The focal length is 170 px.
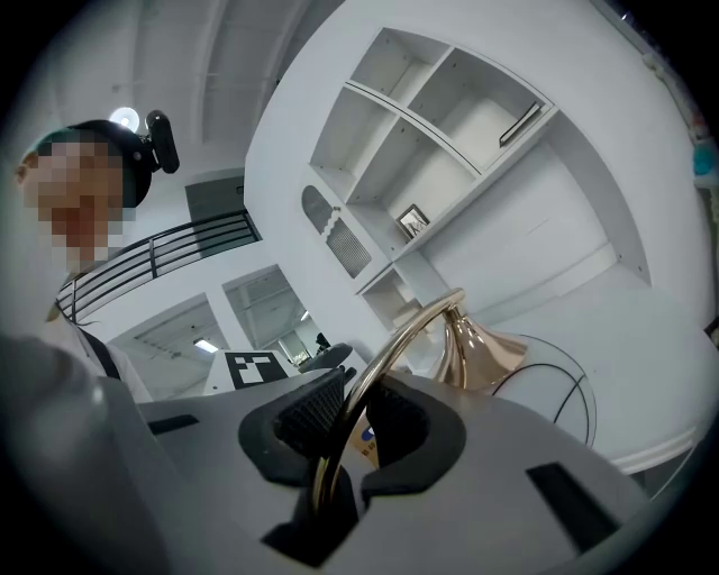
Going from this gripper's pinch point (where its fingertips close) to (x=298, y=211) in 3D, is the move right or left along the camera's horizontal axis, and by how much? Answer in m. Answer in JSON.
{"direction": "left", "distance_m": 0.351}

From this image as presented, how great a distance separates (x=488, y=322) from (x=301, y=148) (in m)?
1.67

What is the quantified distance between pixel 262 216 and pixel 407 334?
2.51m

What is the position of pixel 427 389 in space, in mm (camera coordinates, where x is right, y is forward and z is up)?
(34, 73, -52)

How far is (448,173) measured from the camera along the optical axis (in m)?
0.56

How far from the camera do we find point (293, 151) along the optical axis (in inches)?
44.79

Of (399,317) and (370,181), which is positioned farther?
(399,317)

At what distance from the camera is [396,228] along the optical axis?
2.551 feet

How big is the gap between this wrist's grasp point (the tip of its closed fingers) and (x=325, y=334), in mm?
1955

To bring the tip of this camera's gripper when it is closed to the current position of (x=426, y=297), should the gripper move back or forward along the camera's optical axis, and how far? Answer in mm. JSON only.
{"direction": "forward", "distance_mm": 534}

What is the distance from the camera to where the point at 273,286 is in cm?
294.9

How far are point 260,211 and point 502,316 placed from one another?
266.5cm

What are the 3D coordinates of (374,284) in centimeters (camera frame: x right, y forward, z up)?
(6.6, 75.5, 0.0)

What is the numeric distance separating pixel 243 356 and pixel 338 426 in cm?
11.6

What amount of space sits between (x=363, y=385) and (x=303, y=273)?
176.0 centimetres

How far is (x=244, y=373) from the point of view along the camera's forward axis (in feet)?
0.39

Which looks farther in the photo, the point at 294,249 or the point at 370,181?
the point at 294,249

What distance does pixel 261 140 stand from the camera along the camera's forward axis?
1399mm

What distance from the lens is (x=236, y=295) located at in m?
2.27

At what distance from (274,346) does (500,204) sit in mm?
5275

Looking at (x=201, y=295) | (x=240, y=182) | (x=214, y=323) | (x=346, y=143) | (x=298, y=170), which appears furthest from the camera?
(x=240, y=182)

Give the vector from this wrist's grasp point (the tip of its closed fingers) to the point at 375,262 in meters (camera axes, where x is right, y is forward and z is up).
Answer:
(0.071, 0.569, 0.144)

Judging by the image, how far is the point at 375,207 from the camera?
2.566ft

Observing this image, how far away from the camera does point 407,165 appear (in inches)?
25.78

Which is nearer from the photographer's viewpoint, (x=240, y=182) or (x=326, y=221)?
(x=326, y=221)

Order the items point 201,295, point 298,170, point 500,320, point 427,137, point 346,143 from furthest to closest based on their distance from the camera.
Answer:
point 201,295
point 298,170
point 346,143
point 500,320
point 427,137

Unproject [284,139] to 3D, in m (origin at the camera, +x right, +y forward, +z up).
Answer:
(-0.660, 1.151, 1.277)
